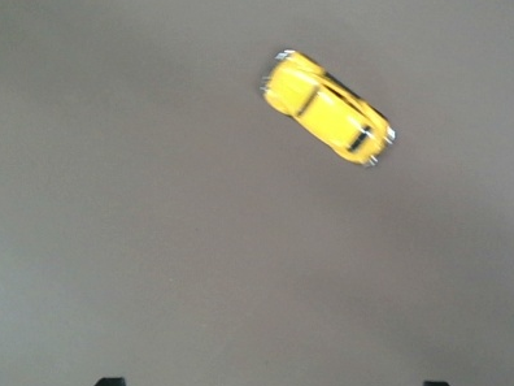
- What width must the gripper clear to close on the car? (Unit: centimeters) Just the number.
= 4.4
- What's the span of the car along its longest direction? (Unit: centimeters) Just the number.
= 11.1
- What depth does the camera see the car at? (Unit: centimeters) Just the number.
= 38.6
